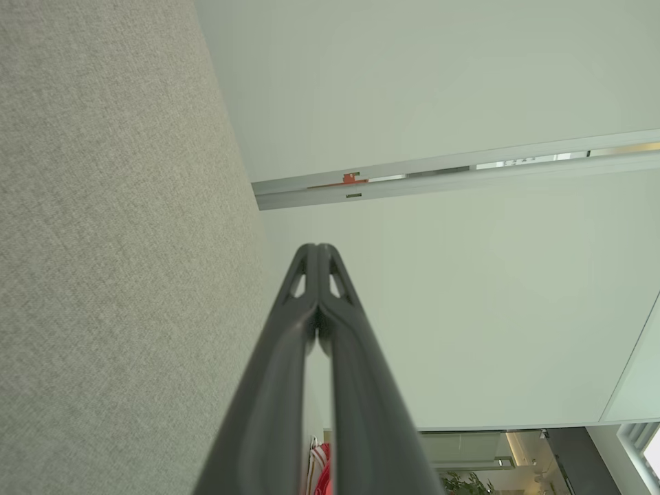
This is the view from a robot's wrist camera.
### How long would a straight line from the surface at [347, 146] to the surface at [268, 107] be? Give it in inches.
Roughly 7.1 inches.

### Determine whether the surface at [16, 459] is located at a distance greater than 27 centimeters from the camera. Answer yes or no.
no

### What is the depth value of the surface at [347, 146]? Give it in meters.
Estimated at 0.699 meters.

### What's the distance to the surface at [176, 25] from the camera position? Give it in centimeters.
26.8 centimeters or so.

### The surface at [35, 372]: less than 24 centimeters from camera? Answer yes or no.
yes

